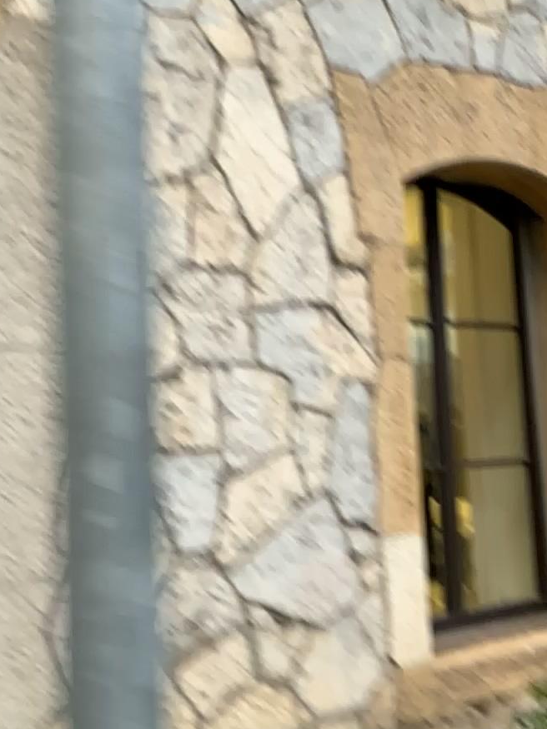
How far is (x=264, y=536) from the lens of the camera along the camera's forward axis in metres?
4.59

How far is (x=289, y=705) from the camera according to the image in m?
4.63

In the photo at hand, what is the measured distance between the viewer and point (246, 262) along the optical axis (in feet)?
14.9

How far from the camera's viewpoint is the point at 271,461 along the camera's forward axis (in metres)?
4.61

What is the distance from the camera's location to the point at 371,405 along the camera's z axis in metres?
4.98

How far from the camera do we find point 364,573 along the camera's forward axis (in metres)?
4.90

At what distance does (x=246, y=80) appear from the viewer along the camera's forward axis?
4615 millimetres
